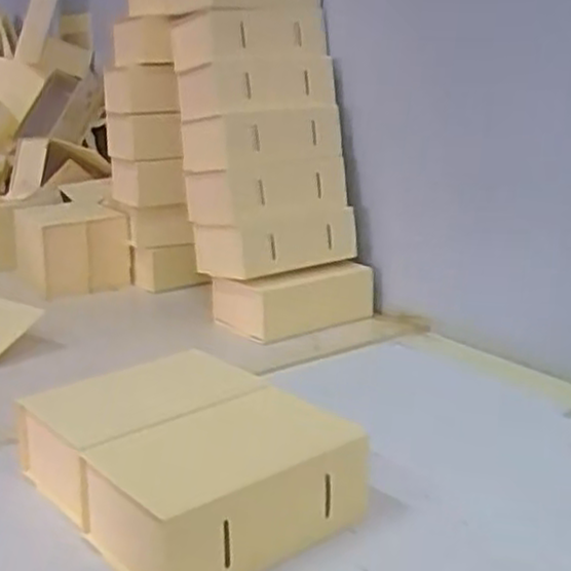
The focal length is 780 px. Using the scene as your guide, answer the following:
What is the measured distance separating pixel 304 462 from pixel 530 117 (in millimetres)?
433

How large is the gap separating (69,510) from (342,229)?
0.479 meters

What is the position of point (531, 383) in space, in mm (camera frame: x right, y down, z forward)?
(229, 91, 747)

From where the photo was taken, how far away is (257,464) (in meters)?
0.467

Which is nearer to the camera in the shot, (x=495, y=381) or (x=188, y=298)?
(x=495, y=381)

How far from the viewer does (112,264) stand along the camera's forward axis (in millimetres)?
1061

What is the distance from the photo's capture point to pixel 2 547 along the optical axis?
48.9cm

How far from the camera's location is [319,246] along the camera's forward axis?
0.882 meters

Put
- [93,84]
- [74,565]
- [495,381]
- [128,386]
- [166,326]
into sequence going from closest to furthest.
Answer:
[74,565] → [128,386] → [495,381] → [166,326] → [93,84]

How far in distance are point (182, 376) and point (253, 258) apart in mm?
255

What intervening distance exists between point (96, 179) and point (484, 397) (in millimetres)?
828

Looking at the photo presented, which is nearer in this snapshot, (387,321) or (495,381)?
(495,381)

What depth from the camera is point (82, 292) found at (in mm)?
1066

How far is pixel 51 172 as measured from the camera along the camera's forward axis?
1.297m

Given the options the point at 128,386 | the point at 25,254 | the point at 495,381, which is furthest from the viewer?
the point at 25,254

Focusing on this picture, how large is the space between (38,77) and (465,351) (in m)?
1.109

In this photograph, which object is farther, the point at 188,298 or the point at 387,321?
the point at 188,298

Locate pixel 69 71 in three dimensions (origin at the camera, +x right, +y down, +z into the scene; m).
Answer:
(-0.450, -0.445, 1.570)

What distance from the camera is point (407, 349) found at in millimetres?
828

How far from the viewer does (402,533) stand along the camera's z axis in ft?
1.689

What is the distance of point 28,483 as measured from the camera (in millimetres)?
562

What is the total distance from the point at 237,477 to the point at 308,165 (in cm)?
50.0

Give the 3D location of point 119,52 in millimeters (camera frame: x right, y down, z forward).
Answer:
(-214, -300, 977)
